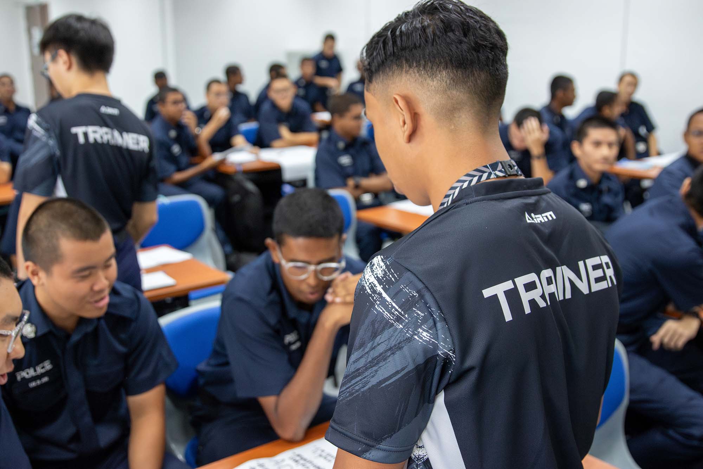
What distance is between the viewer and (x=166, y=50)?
927 centimetres

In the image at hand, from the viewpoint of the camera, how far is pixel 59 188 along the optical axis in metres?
2.30

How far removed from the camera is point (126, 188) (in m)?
2.42

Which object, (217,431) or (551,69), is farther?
(551,69)

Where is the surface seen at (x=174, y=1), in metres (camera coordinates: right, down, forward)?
(-2.71, -3.57, 9.27)

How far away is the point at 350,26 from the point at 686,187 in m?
8.80

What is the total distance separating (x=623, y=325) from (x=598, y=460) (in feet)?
3.76

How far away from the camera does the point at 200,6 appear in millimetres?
9523

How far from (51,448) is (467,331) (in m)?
1.22

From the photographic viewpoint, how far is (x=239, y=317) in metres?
1.70

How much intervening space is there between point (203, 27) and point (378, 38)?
955 centimetres

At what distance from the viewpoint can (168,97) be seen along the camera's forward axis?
17.4 ft

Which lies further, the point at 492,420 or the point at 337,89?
the point at 337,89

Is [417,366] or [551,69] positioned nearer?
[417,366]

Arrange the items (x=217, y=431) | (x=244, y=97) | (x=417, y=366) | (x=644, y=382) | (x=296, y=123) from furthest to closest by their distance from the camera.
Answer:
(x=244, y=97)
(x=296, y=123)
(x=644, y=382)
(x=217, y=431)
(x=417, y=366)

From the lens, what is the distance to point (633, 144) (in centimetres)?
629

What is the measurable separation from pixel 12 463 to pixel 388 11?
164 cm

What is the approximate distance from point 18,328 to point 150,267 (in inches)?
64.9

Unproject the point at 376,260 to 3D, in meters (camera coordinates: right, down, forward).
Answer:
(0.03, 0.03, 0.78)

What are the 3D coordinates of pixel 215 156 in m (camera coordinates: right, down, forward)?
(-1.24, -0.71, 5.50)

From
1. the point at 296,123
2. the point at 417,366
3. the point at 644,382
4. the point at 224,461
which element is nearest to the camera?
the point at 417,366

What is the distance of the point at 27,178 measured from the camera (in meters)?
2.17

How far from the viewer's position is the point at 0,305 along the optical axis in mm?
1153
